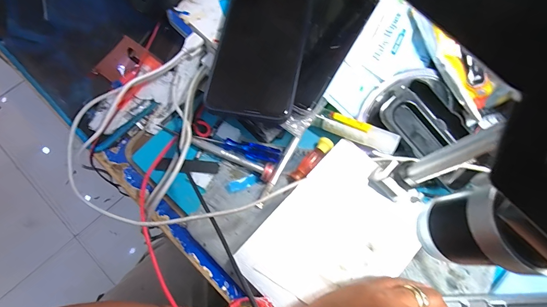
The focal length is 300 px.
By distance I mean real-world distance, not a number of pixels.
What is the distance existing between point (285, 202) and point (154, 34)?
231mm

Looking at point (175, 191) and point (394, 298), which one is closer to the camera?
point (394, 298)

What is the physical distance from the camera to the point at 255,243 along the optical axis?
0.880 feet

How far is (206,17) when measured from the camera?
0.311m

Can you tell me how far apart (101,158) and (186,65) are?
0.421 ft

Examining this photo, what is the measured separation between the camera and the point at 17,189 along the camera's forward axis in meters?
1.176

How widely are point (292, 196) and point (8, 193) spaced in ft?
4.635

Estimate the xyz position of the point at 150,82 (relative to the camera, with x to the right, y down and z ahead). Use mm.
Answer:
(-130, -75, 316)

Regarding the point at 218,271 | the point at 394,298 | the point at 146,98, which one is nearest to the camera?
the point at 394,298

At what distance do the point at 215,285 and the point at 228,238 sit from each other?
4.4 cm

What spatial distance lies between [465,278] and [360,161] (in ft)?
0.478

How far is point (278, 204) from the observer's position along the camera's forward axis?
0.926ft

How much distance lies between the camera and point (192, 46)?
0.306 meters

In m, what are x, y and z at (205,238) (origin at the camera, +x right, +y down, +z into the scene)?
(-0.063, 0.080, 0.274)

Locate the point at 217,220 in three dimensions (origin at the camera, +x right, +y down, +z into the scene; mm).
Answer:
(-52, 62, 276)

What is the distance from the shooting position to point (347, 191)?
0.295 meters

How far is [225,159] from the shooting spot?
298 millimetres

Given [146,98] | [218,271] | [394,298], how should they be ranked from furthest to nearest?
1. [146,98]
2. [218,271]
3. [394,298]

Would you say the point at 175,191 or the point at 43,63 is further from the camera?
the point at 43,63

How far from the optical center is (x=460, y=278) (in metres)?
0.294

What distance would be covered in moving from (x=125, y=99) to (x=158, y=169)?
0.086 metres

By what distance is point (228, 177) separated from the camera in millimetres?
296

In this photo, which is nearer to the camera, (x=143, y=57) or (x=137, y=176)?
(x=137, y=176)
